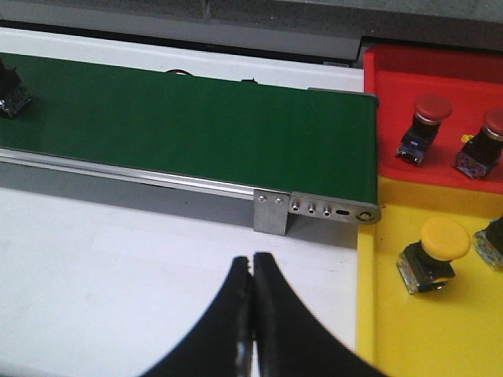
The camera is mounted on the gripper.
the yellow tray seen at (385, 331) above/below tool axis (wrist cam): Down 16.8 cm
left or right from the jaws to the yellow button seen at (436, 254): Right
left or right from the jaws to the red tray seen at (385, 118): Right
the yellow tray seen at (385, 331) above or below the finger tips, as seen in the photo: Below
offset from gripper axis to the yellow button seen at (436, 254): Right 14.1 cm, then down 9.0 cm
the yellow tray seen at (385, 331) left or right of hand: Right
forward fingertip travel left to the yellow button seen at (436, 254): 16.6 cm
